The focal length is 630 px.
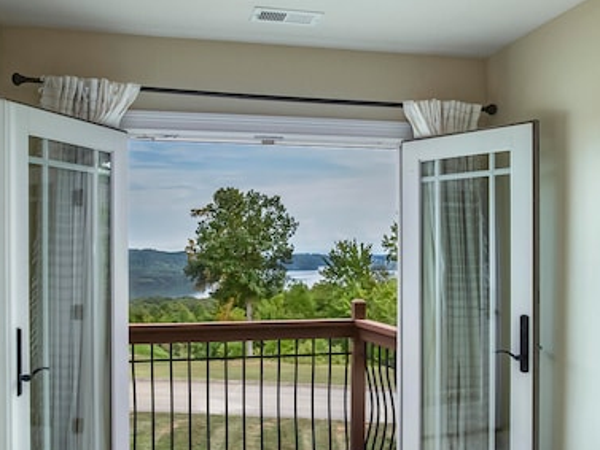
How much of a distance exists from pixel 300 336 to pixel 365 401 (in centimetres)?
63

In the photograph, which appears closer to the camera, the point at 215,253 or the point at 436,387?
the point at 436,387

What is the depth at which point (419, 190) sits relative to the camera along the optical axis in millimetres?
3348

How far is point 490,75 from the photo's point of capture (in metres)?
3.58

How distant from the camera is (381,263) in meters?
5.61

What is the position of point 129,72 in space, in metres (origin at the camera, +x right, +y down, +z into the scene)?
(-0.85, -0.76, 3.14)

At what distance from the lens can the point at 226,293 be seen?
5.34 m

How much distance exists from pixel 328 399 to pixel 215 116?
216 centimetres

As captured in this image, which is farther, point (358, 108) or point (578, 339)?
point (358, 108)

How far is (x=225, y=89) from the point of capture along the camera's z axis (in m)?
3.24

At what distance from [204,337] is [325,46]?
6.03 feet

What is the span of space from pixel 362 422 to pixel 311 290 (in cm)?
167

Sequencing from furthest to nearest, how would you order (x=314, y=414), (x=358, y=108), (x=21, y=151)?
(x=314, y=414)
(x=358, y=108)
(x=21, y=151)

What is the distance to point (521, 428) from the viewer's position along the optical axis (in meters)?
2.86

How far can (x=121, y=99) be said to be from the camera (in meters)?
2.98

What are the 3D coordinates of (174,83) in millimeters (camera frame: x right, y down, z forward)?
(-638, -716, 3187)

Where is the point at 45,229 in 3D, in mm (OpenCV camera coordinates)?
(-1086, 21, 2646)

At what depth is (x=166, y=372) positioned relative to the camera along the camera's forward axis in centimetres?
446

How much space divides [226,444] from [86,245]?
1.90 m

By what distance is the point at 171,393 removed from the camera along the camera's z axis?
399 cm

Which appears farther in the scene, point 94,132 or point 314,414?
point 314,414

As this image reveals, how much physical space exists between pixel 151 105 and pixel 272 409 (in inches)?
102

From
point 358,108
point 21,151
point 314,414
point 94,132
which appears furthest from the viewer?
point 314,414
